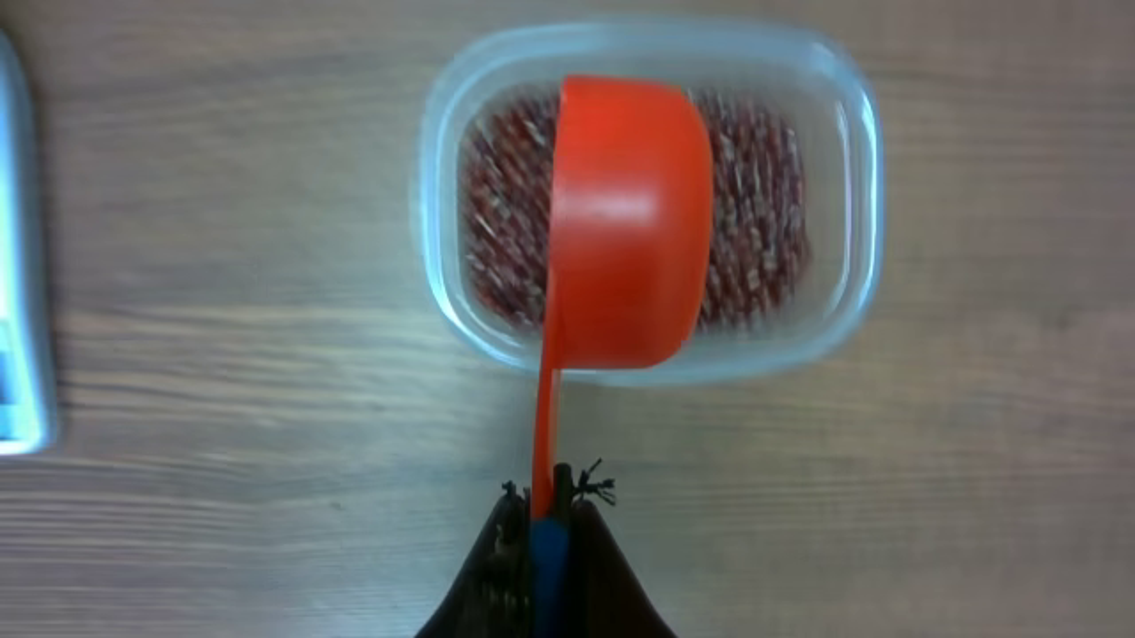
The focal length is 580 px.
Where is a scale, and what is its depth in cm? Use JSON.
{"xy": [25, 344], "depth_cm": 24.2}
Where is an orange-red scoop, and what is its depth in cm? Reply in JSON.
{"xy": [600, 211], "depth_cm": 10.1}
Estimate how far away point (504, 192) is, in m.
0.222
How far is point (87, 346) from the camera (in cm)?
26.1
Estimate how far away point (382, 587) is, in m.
0.272
